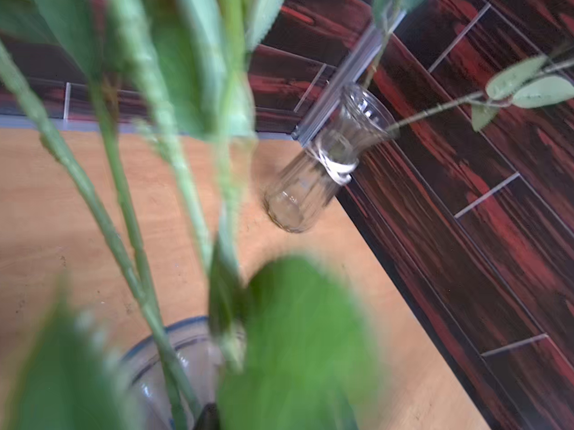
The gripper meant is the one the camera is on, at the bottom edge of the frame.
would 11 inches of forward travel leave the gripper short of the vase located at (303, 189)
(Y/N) Y
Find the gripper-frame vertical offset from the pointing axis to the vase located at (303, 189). down: 2.1 inches
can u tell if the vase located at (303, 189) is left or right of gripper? right
